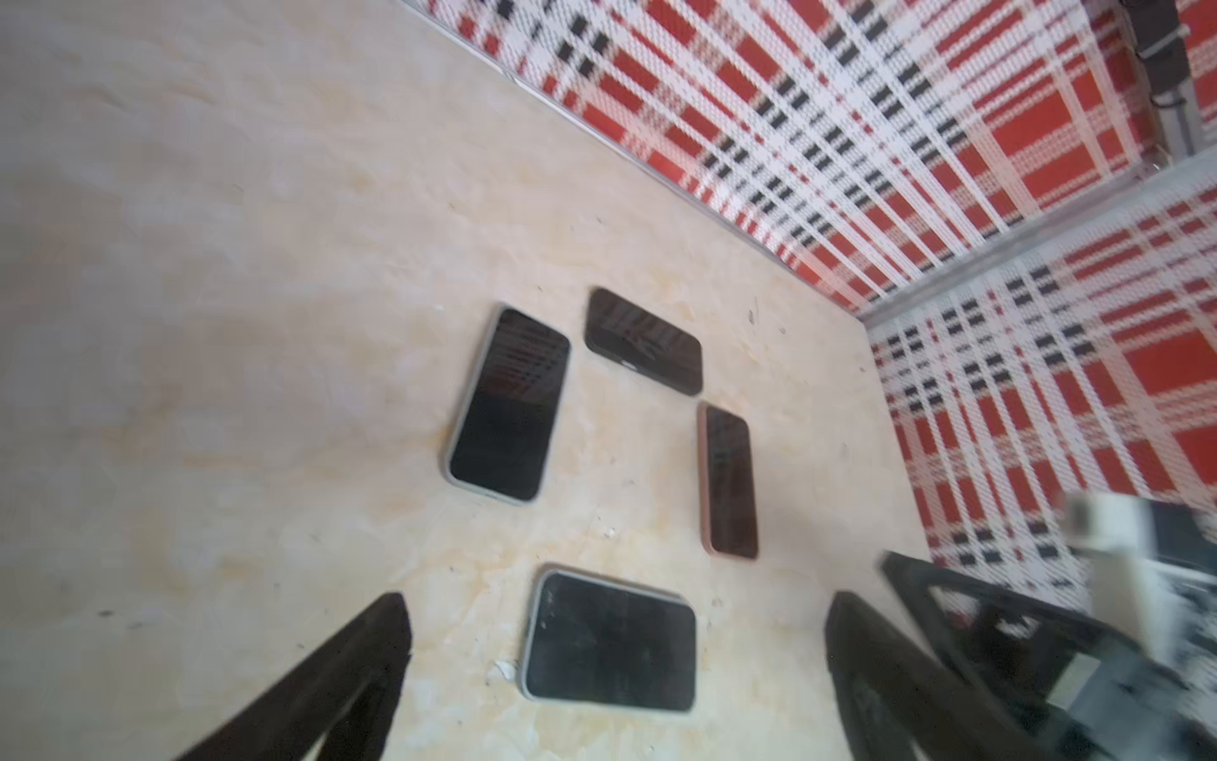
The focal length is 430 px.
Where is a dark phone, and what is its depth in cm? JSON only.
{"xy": [644, 341], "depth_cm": 44.8}
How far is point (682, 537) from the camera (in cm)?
39.7
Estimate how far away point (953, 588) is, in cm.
23.8
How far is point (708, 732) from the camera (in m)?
0.342
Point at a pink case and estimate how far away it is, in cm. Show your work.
Position in the image: (729, 481)
Endpoints: (724, 409), (730, 556)
Span in pixels = √((730 - 724)² + (556 - 409)²) = 147 px
Real span ≈ 14.3 cm
Distance from the camera = focal length × real span / span in pixels = 430 × 14.3 / 147 = 41.8 cm
